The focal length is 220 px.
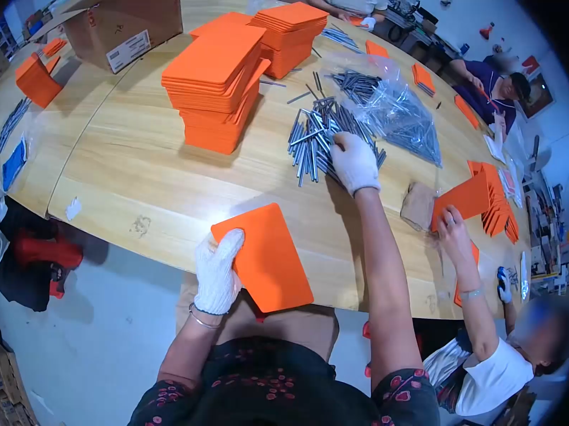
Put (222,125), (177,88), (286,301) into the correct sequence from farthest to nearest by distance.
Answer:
(286,301)
(222,125)
(177,88)

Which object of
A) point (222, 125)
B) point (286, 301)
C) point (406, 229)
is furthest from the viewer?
point (406, 229)

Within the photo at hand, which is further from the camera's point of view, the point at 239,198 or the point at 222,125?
the point at 239,198

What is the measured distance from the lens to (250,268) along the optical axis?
314mm

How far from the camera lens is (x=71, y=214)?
0.963 ft

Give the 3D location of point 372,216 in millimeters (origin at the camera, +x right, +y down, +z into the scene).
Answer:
(147, 4, 346)

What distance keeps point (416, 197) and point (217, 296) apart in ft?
1.560

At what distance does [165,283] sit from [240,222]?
0.850 metres

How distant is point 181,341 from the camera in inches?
11.45

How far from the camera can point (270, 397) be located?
0.226 m

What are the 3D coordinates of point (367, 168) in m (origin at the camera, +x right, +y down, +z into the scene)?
(0.143, -0.076, 0.353)

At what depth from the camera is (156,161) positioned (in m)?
0.364

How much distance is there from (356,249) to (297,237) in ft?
0.405

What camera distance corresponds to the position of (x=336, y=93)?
0.521 meters

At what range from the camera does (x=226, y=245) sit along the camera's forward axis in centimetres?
27.7

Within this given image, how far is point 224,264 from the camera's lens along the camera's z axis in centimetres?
27.6

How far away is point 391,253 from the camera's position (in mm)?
325

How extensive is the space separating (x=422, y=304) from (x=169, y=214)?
589mm

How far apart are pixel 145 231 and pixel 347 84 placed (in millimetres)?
622

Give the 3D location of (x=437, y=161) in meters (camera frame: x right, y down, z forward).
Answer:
(0.474, -0.165, 0.547)

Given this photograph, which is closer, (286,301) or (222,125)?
(222,125)

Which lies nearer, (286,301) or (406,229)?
(286,301)

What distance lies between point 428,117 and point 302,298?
0.685 metres
